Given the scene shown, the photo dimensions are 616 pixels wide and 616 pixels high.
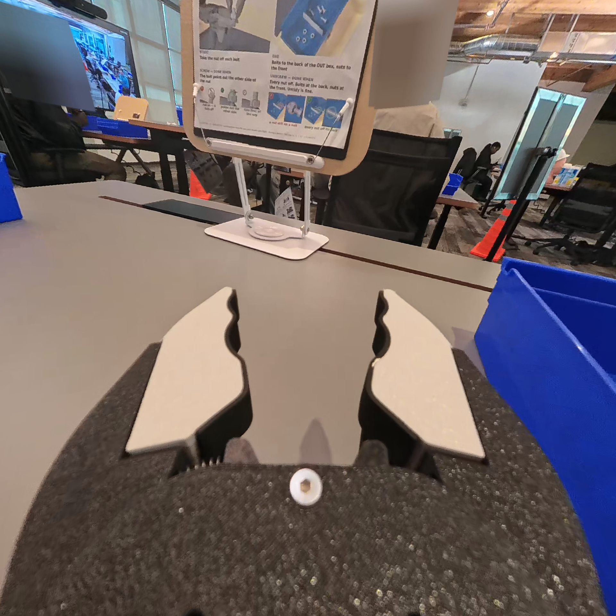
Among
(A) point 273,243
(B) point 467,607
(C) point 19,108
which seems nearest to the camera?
(B) point 467,607

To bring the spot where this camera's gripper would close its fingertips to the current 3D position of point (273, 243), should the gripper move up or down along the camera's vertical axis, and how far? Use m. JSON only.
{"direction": "up", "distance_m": 0.117}

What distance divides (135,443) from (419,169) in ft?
3.952

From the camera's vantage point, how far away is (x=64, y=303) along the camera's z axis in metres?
0.285

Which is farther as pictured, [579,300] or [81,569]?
[579,300]

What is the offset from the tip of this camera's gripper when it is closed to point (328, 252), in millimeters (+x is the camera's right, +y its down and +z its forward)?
(41, -103, 378)

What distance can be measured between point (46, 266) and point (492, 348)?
55.2cm

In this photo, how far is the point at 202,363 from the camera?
0.080 m

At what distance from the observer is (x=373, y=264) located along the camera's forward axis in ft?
1.604

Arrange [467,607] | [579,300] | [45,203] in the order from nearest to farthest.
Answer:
[467,607] < [579,300] < [45,203]

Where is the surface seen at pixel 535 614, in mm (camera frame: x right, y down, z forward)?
(32, 43, 36)

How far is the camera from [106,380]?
0.212 metres

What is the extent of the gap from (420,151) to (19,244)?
113.2 cm

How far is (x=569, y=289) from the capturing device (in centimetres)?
27.3

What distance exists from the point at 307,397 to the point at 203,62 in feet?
1.784

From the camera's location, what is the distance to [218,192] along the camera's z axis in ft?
13.507

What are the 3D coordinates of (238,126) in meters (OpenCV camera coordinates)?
(-0.117, -0.305, 0.434)

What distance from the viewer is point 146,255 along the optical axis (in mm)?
406

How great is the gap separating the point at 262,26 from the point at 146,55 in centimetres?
687.8

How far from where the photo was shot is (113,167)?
2.163 m

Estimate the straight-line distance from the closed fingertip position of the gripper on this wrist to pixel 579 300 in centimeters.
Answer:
31.2

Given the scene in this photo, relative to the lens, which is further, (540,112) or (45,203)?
(540,112)

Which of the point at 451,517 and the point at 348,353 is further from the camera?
the point at 348,353

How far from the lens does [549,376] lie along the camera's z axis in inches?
6.74

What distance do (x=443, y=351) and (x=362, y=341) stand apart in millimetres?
209

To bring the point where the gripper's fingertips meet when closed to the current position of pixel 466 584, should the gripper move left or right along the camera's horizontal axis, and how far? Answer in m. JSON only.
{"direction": "right", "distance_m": 0.024}

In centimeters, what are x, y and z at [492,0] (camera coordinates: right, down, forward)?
(285.0, -475.1, 398.9)
